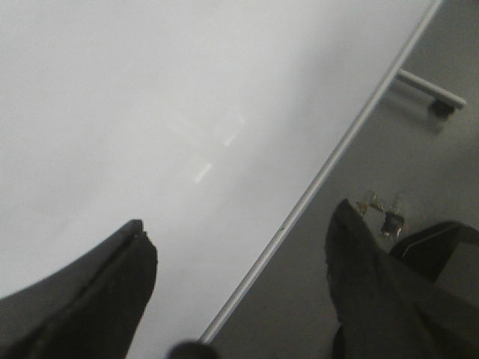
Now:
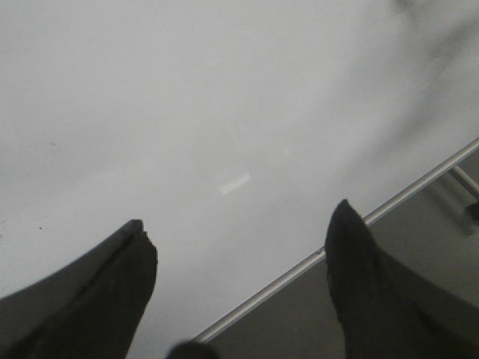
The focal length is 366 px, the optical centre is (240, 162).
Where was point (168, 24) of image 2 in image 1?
[7, 81]
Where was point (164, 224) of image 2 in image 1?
hidden
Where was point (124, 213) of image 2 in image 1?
hidden
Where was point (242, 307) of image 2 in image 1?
[224, 307]
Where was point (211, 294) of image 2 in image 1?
[187, 311]
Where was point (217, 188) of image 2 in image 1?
[147, 216]
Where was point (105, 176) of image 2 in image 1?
[16, 257]
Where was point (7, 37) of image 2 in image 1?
out of view
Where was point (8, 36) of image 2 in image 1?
out of view
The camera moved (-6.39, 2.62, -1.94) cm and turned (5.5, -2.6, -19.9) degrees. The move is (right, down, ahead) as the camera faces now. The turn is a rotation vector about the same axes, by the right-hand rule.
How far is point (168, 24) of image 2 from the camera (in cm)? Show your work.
Match in image 1: (7, 81)
Lens distortion: small
Corrected for the turn = (7, 81) rotated by (-5.5, 2.6, 19.9) degrees = (68, 51)
Parallax in x = 68 - 168 = -100 px
Pixels from centre = 68 - 240 = -172 px
Depth = (focal length * move right - pixels from centre * move ahead) / parallax = (366 * (-6.39) - (-172) * (-1.94)) / (-100) = (-2338.74 - 333.68) / (-100) = -2672.42 / (-100) = 26.7 cm
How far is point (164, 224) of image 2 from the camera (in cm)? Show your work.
Match in image 1: hidden, so can't triangulate
Depth: about 33.5 cm
